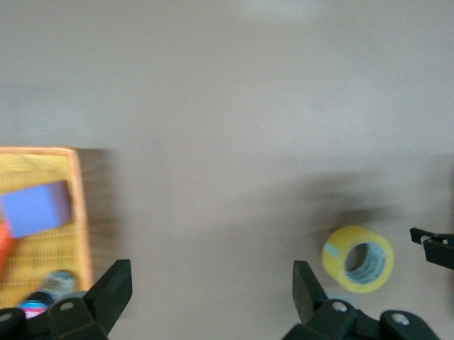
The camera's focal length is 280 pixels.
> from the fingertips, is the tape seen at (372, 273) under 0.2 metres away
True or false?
False.
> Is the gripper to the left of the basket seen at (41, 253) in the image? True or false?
False.
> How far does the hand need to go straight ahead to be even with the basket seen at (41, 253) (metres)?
The approach-axis offset between the TCP and the basket seen at (41, 253) is 0.256 metres.
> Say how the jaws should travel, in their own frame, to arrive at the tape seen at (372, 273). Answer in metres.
Using the gripper's own axes, the move from the fingertips to the tape seen at (372, 273) is 0.264 metres right, 0.143 metres down and 0.308 metres forward.
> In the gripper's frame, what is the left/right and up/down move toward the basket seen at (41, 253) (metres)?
The in-plane displacement from the gripper axis to the basket seen at (41, 253) amounts to 0.285 metres left and 0.087 metres down.
